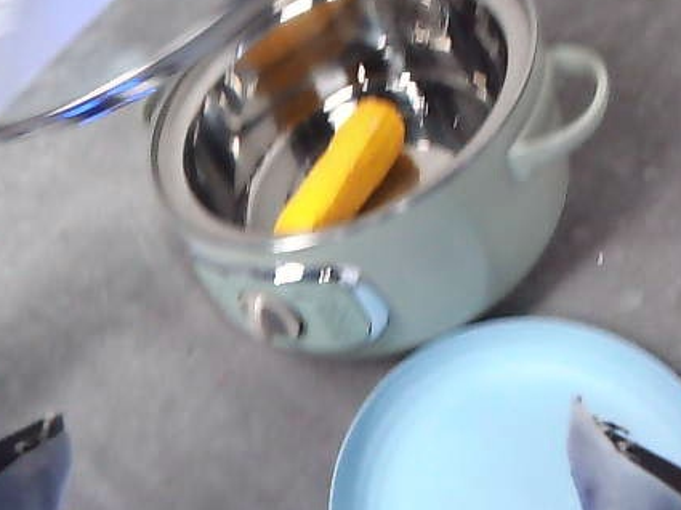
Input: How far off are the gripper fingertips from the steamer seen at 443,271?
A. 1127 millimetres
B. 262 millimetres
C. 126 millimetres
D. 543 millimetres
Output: B
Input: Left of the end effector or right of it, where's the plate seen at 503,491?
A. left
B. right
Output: B
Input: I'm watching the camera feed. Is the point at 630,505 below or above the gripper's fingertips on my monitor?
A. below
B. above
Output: A
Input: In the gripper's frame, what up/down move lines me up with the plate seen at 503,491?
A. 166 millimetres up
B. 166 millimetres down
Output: B
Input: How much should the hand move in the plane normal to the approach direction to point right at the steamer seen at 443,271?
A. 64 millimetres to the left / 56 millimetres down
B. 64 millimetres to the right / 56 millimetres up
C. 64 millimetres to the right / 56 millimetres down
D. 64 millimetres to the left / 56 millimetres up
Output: C
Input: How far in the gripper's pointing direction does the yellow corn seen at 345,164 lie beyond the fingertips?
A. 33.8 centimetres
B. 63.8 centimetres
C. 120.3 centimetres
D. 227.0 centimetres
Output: A
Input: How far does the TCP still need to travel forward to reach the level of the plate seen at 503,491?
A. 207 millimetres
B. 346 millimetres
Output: A
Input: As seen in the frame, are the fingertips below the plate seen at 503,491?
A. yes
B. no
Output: B
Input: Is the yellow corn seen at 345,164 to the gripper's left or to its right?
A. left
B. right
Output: B
